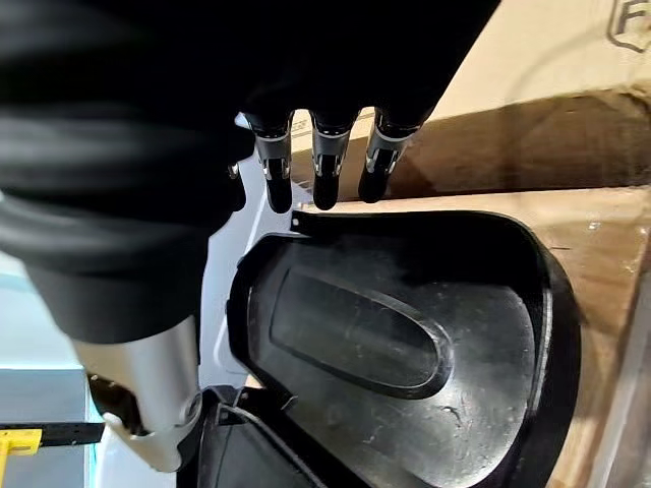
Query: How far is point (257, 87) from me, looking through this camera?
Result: Roughly 6.2 cm.
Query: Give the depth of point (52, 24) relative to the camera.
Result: Roughly 3.7 cm.
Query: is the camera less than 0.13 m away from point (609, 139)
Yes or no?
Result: No.
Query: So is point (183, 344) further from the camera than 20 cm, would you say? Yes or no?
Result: No.
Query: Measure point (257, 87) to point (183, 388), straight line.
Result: Roughly 6.9 cm.
